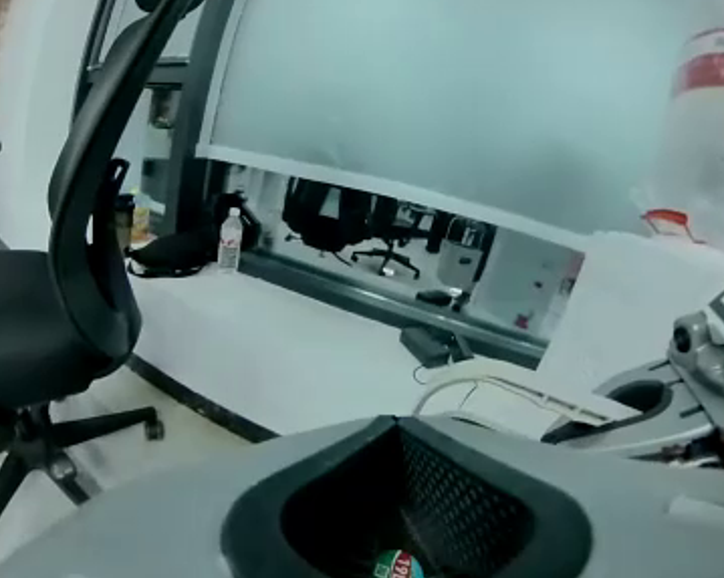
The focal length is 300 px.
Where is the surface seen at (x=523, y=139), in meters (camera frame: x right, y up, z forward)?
(0.460, 0.432, 0.744)

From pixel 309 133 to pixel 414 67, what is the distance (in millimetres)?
395

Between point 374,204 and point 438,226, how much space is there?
0.226 meters

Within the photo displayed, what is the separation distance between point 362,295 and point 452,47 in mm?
834

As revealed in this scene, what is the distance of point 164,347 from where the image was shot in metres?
0.880

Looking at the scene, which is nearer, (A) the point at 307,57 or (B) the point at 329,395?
(B) the point at 329,395

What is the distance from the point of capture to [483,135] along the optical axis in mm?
776

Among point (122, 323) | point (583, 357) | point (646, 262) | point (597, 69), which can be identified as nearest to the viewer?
point (646, 262)

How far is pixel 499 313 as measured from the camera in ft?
3.380

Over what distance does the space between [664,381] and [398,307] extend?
0.842m

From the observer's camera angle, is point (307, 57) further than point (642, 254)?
Yes

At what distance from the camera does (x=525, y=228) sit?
81.2cm

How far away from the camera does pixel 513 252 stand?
37.02 inches

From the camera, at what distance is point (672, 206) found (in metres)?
0.643

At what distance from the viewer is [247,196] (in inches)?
44.54

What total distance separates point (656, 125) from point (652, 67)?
0.620 feet

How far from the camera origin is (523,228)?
81.4cm

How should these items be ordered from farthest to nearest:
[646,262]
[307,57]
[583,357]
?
[307,57], [583,357], [646,262]

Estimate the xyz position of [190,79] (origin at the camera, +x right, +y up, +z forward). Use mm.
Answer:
(-621, 721, 872)

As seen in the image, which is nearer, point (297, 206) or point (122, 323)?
point (122, 323)

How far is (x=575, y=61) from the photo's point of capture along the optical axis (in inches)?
24.29

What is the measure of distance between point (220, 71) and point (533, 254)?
1.306m

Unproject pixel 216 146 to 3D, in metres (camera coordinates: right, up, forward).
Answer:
(-0.559, 0.532, 1.039)
